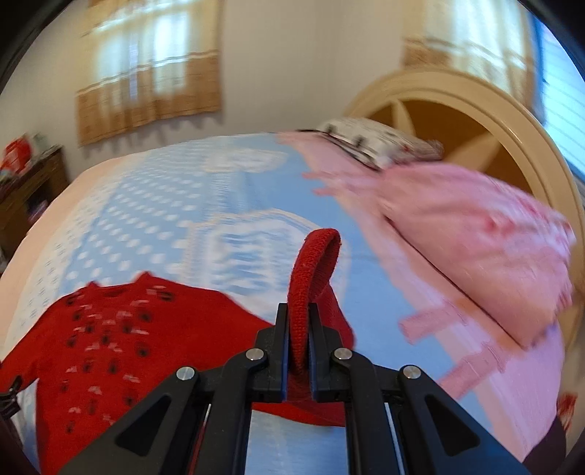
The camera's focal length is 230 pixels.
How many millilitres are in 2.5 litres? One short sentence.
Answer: There are 2500 millilitres in 2.5 litres.
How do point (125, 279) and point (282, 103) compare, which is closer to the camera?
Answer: point (125, 279)
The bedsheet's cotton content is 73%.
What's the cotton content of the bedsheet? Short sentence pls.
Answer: The bedsheet's cotton content is 73%.
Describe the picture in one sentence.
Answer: A black gripper is over a bed with a blue and pink patterned sheet, holding part of a red garment that's laid out on it, with a pillow on the right and curtained windows behind.
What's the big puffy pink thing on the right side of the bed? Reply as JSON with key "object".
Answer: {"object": "pillow"}
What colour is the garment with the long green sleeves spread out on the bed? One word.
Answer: Red
